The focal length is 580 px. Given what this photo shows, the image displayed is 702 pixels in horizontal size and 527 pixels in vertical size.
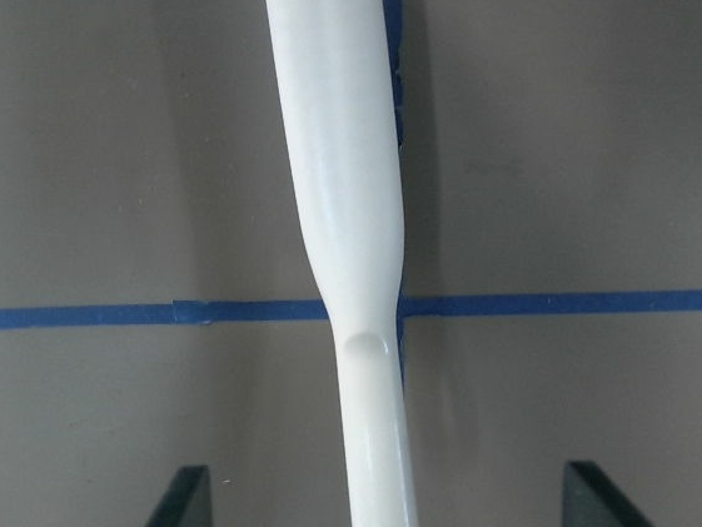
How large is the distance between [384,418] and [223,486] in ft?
0.420

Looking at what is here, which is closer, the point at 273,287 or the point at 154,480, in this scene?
the point at 273,287

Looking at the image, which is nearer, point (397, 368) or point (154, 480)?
point (397, 368)

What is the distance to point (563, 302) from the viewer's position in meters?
0.266

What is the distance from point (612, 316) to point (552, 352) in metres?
0.032

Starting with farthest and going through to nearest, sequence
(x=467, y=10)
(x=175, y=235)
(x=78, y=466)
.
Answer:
1. (x=78, y=466)
2. (x=175, y=235)
3. (x=467, y=10)

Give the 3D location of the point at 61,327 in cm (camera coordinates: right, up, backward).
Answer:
(-13.7, -3.0, -27.2)

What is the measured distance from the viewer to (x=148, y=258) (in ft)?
0.869

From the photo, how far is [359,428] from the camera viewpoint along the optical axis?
201 mm

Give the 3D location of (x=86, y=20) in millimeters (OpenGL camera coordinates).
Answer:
(-112, 103, -243)

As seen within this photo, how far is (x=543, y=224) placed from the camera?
0.259 metres

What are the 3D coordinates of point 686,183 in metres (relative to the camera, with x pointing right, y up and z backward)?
(0.147, 0.035, -0.254)

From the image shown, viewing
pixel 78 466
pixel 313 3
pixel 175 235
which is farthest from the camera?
pixel 78 466

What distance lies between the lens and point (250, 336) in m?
0.271

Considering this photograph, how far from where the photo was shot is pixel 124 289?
0.268m

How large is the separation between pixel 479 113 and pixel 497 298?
83 millimetres

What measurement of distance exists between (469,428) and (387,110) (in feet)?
0.528

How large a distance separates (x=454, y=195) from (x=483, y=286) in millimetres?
44

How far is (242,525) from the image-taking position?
29.1 centimetres

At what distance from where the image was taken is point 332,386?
276mm

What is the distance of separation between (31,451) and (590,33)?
324 millimetres

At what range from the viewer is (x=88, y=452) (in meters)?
0.285

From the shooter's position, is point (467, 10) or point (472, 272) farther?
point (472, 272)
